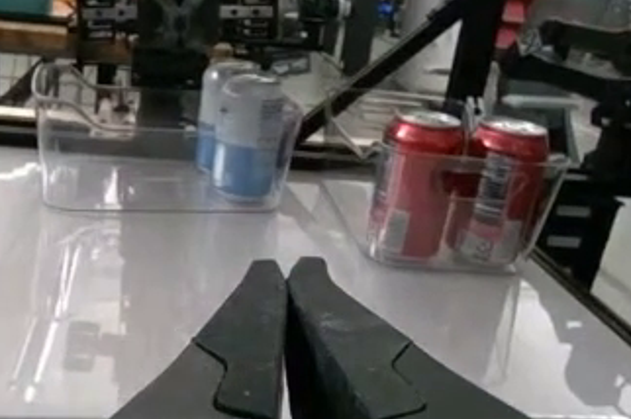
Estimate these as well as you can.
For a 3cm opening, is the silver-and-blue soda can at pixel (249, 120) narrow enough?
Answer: No.
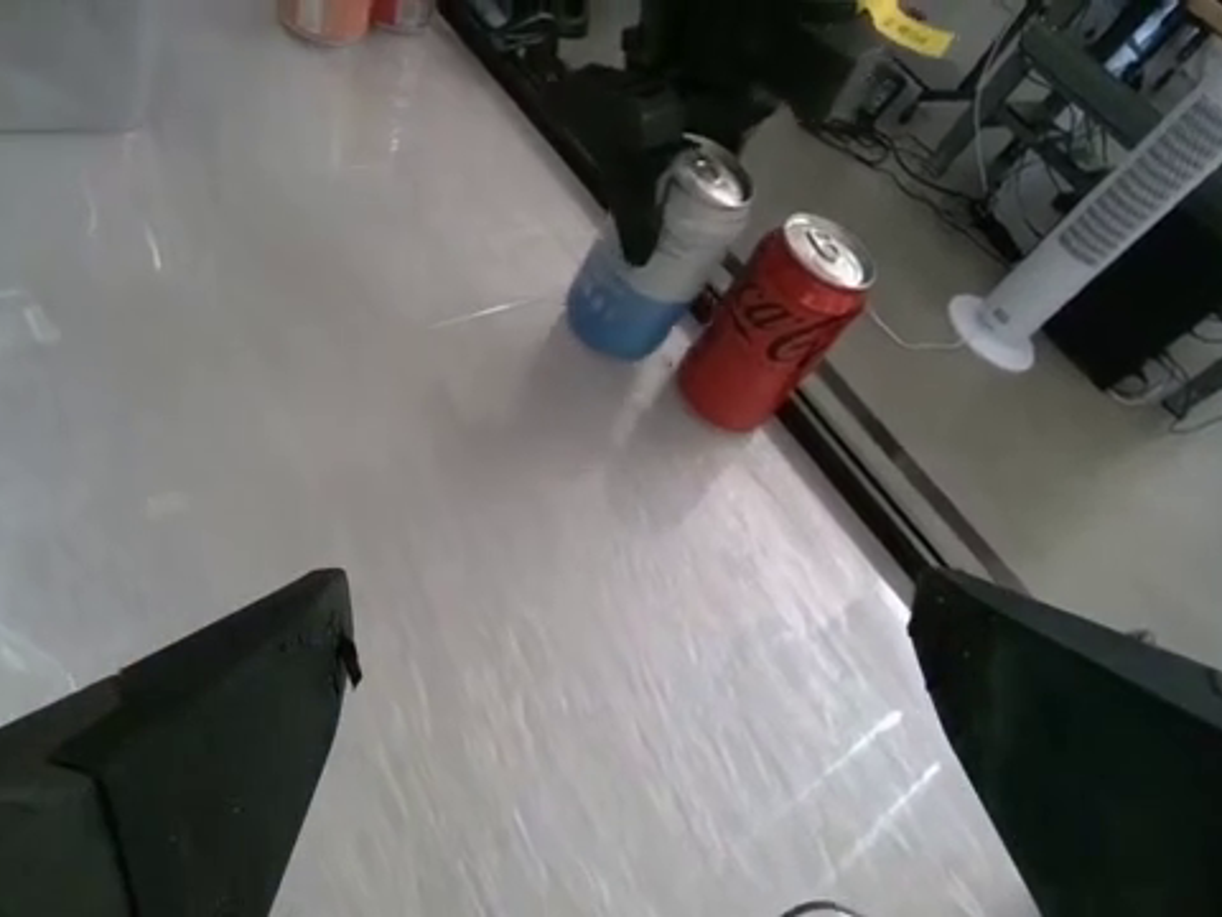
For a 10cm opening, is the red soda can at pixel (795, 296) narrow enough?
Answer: Yes.
